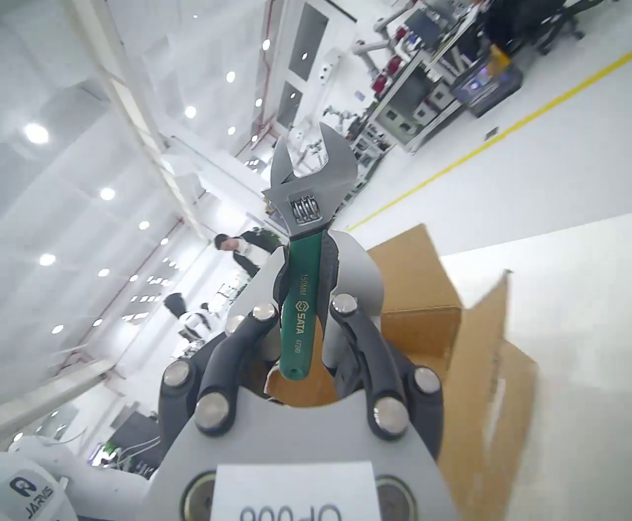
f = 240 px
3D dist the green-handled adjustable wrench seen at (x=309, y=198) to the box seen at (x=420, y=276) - 24 centimetres
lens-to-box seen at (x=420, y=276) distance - 30 centimetres
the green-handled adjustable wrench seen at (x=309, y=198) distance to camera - 12 centimetres
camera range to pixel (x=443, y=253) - 163 centimetres
